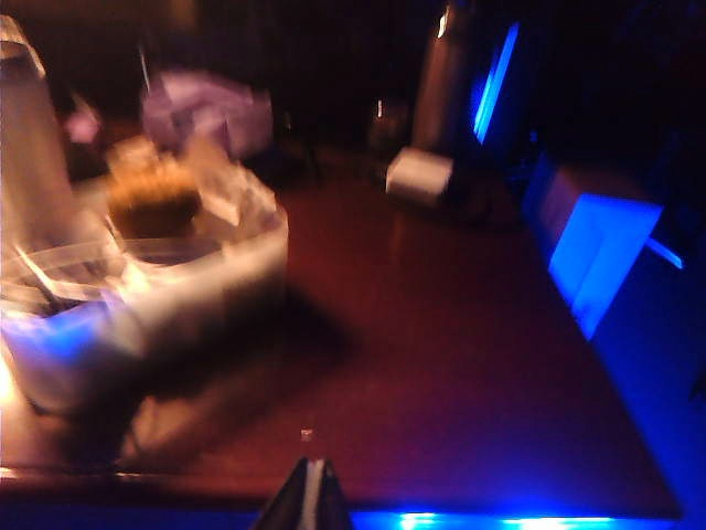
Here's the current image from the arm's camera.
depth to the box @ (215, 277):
0.384m
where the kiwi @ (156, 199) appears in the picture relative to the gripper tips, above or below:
above
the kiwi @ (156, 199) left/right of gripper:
left
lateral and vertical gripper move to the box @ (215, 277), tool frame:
left: 0.106m, down: 0.114m
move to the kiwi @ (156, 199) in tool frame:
left: 0.153m, down: 0.063m, forward: 0.298m
